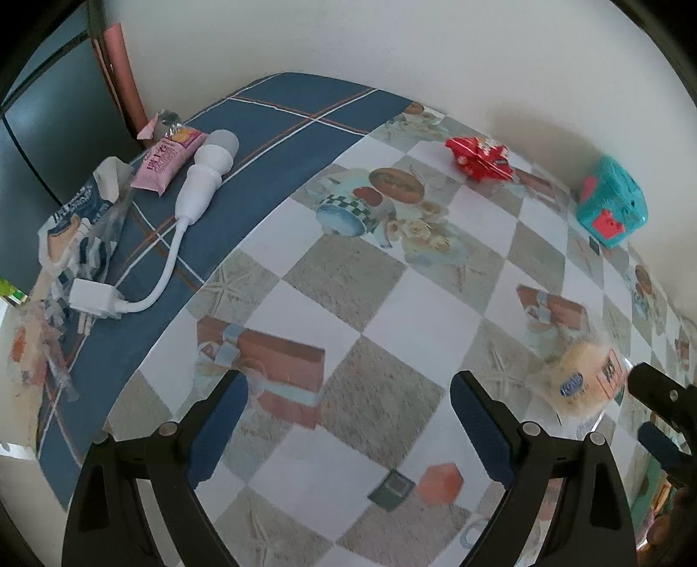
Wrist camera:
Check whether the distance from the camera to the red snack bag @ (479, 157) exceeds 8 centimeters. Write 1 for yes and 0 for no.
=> 1
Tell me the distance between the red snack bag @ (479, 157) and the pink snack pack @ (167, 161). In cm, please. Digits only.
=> 31.1
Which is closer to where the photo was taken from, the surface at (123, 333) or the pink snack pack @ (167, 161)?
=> surface at (123, 333)
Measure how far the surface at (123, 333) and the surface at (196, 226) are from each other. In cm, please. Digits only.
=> 11.1
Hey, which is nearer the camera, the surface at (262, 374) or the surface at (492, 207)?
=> surface at (262, 374)
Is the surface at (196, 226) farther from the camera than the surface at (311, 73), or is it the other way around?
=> surface at (311, 73)
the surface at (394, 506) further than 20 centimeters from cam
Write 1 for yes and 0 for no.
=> 0
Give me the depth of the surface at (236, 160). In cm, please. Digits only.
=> 23.7
